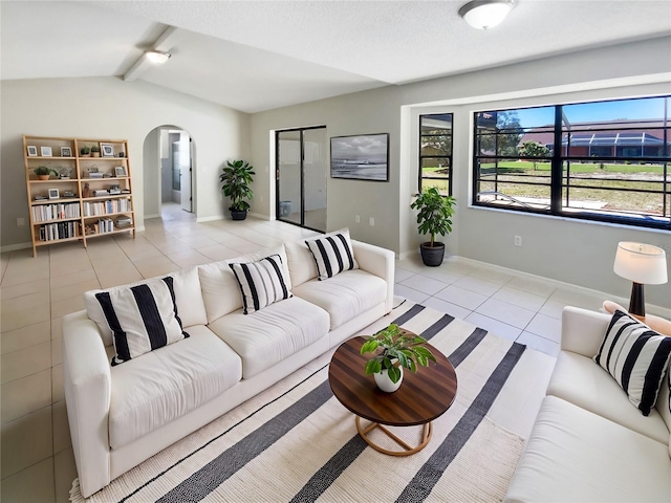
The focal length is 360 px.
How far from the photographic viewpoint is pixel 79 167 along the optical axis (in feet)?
19.4

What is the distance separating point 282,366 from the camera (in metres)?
2.38

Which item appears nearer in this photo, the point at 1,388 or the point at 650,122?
the point at 1,388

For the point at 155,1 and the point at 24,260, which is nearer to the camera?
the point at 155,1

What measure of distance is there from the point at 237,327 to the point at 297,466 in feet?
2.99

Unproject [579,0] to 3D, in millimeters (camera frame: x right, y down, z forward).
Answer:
(1580, -1628, 2305)

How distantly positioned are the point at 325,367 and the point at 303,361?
188 mm

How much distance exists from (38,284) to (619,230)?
21.7 ft

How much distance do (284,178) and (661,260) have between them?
6.57 meters

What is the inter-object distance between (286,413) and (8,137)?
6328 mm

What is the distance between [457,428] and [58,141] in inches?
283

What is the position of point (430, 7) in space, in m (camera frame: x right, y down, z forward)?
(0.66, -1.70, 2.47)

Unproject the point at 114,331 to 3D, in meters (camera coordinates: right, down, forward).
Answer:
(-1.22, 0.44, 1.97)

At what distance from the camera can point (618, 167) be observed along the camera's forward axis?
3.72m

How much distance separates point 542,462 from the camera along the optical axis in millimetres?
1357

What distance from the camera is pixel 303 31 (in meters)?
2.97

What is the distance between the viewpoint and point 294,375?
8.22 feet

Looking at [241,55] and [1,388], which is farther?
[241,55]

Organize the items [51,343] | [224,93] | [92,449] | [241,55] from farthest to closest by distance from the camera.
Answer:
[224,93]
[241,55]
[51,343]
[92,449]

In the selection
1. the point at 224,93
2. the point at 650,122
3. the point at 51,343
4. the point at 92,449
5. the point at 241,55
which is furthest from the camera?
the point at 224,93

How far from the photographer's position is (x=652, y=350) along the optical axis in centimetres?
165

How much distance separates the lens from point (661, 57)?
286 cm

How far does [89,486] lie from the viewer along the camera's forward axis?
1.61 meters
